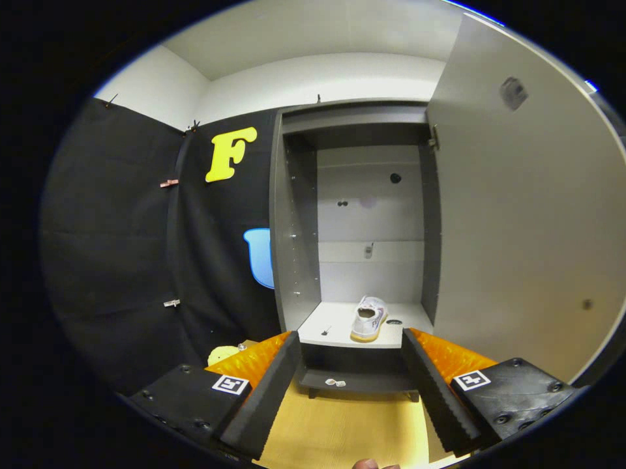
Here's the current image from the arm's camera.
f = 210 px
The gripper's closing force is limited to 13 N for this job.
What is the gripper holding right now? Nothing, its jaws are empty.
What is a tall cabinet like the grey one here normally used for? It is used for storing things behind a door.
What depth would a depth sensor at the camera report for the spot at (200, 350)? It's roughly 33.2 inches from the lens.
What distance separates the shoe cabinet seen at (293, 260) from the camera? About 20.3 inches.
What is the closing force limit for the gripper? 13 N
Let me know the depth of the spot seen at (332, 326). Estimated at 20.2 inches.
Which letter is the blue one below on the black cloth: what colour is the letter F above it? The F is yellow.
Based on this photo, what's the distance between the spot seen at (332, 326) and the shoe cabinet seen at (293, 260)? Around 8.7 inches.
